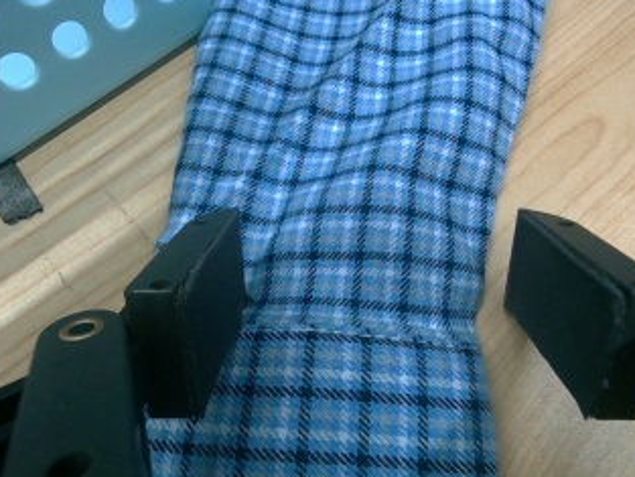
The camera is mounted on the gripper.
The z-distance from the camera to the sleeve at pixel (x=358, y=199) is 113 millimeters.
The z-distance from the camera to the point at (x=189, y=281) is 70 millimeters.
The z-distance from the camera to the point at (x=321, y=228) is 112 millimeters.
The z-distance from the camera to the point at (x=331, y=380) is 95 millimeters.
